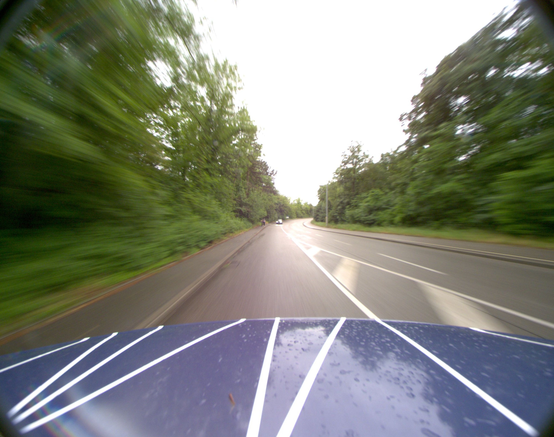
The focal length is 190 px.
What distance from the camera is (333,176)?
4703cm

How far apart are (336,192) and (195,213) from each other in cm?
4270

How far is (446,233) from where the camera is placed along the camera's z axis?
13.1 m

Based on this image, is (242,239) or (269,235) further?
(269,235)

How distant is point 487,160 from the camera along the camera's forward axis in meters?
12.2

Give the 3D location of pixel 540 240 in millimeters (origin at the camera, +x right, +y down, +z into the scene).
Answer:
(11927, 887, 8846)

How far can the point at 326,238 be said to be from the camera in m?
16.4

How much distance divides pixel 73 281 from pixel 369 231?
2235cm

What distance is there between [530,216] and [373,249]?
23.5 ft

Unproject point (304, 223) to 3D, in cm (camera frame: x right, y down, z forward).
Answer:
(833, 99, 6130)

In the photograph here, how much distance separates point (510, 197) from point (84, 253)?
17020 mm

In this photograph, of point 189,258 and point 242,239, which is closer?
point 189,258

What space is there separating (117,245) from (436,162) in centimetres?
1978

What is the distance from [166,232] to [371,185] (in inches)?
1290

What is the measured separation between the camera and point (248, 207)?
28663 mm

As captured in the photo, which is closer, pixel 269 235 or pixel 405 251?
pixel 405 251

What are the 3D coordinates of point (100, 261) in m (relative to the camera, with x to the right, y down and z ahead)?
(-3.88, 0.90, 4.24)

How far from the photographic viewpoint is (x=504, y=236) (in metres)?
10.4

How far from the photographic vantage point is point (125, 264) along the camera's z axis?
4578 mm

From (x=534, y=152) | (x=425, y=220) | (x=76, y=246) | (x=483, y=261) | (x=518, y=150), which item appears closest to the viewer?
(x=76, y=246)

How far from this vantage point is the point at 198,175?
12.6 meters

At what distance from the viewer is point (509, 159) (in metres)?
11.0

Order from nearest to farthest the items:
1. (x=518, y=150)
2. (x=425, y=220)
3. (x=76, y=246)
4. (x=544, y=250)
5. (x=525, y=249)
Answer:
(x=76, y=246) → (x=544, y=250) → (x=525, y=249) → (x=518, y=150) → (x=425, y=220)
